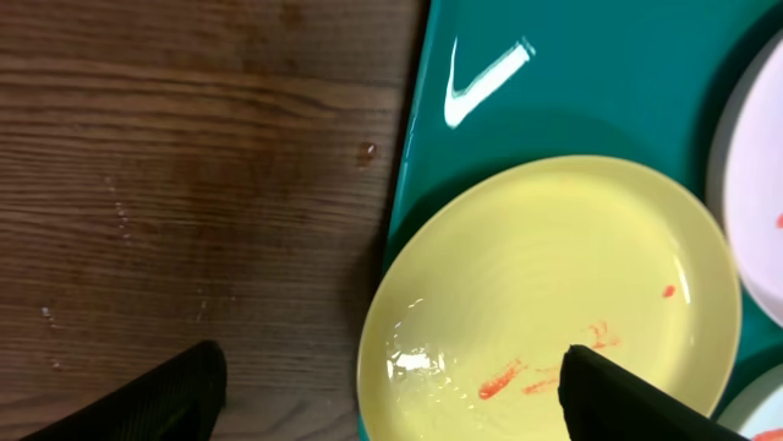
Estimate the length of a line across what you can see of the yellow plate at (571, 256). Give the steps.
Physical span: about 17.7 cm
Edges: (374, 298), (739, 298)
Span in the image = 739 - 374 = 365 px
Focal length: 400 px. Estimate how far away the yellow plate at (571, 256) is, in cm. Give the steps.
Depth = focal length * physical span / span in the image = 400 * 17.7 / 365 = 19.4 cm
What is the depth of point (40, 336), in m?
0.191
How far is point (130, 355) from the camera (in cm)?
19.6
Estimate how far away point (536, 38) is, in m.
0.179
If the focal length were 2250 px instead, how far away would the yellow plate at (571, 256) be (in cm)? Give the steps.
Depth = focal length * physical span / span in the image = 2250 * 17.7 / 365 = 109.1 cm
